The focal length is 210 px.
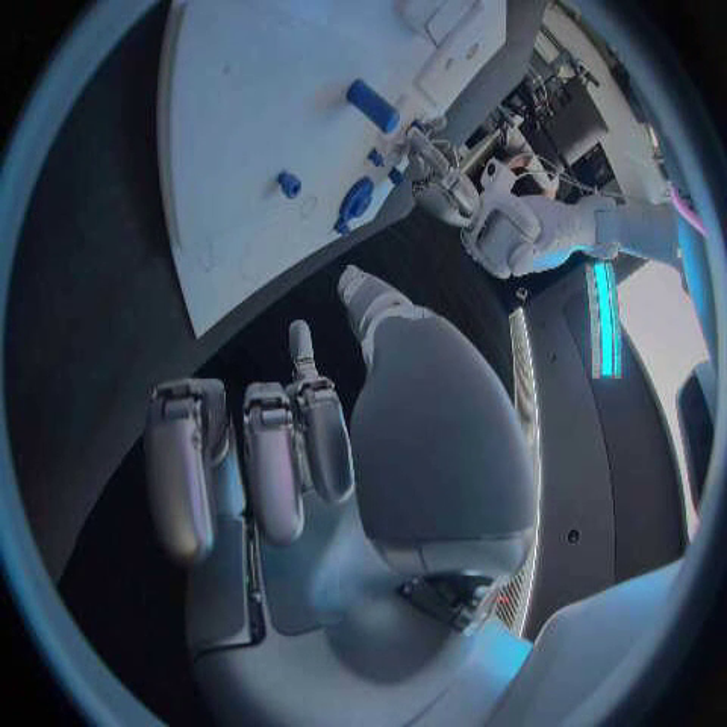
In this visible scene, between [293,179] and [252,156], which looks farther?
[293,179]

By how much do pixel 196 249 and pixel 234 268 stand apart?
56 mm

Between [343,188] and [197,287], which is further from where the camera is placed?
[343,188]

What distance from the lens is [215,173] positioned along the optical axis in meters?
0.074

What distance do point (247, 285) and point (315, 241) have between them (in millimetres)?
118

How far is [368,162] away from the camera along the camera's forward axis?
21.2cm

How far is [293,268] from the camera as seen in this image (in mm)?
289

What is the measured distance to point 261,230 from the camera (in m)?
0.158

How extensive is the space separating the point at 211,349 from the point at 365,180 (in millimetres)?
274

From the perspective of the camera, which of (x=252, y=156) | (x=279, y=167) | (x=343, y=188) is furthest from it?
(x=343, y=188)

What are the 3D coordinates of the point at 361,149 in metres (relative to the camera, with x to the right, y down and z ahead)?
(0.003, -0.188, 0.177)

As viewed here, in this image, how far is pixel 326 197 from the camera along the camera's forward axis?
8.09 inches

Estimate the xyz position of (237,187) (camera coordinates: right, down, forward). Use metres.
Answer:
(-0.076, -0.088, 0.095)

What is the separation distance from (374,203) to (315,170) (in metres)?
0.232

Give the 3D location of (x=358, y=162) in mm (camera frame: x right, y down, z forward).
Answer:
(0, -188, 195)

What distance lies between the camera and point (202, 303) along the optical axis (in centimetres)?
15.0

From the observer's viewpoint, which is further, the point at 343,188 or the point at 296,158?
the point at 343,188

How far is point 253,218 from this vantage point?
0.136m

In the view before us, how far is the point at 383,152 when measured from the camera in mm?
215

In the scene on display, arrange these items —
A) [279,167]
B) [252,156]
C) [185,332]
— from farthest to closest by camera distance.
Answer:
1. [185,332]
2. [279,167]
3. [252,156]

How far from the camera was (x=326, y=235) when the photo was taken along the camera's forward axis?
0.938 feet

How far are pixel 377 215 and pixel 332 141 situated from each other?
344 mm

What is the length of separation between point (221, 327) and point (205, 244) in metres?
0.133
